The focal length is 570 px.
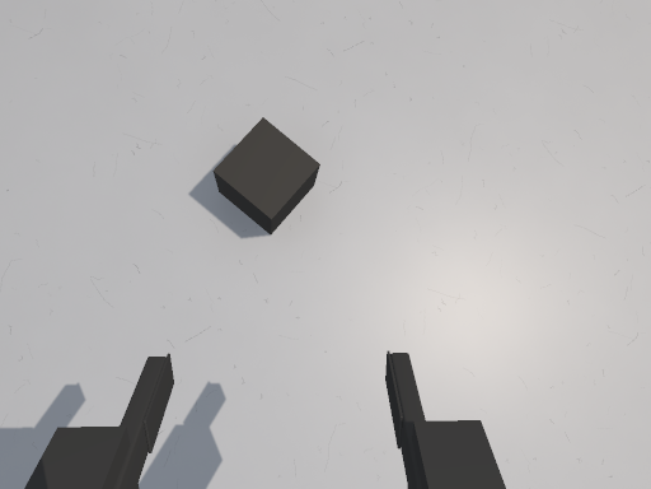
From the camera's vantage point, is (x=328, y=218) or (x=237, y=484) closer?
(x=237, y=484)

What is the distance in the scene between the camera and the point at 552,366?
0.32 meters

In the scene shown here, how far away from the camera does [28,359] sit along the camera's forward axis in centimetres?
29.0

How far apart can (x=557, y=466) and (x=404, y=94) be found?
0.23m

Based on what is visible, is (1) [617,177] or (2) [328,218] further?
(1) [617,177]

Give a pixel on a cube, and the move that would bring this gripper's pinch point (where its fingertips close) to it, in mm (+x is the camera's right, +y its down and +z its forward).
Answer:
[266,176], offset (-16, -69, 117)

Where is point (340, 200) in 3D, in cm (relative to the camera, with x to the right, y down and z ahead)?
(0.8, -2.5, 32.3)

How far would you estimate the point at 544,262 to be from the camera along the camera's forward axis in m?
0.33

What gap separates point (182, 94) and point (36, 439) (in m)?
0.20

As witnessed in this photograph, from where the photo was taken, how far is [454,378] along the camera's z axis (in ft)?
1.02

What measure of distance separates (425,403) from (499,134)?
6.40 inches

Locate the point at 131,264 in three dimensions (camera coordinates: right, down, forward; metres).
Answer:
(-0.103, 0.011, 0.304)

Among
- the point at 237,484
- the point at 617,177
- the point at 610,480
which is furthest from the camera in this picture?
the point at 617,177

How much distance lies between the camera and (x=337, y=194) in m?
0.32

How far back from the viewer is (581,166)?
0.34m

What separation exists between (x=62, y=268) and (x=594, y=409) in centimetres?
29.8

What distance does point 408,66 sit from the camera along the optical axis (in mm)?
343

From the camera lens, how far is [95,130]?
31.6 centimetres
